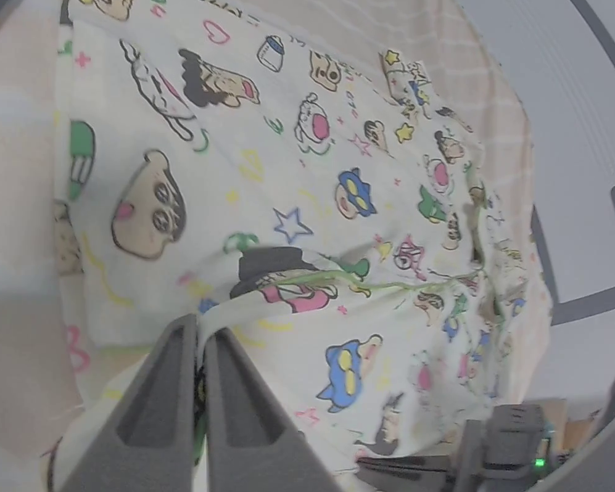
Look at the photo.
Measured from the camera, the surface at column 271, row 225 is 7.4 inches away.
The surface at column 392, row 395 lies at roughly 9.4 inches from the camera.
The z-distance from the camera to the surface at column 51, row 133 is 4.2 inches.
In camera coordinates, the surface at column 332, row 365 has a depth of 7.0 inches.
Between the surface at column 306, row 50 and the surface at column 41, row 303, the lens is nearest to the surface at column 41, row 303.
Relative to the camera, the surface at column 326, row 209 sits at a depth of 9.0 inches.
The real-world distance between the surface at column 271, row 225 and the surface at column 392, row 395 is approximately 6.1 inches.
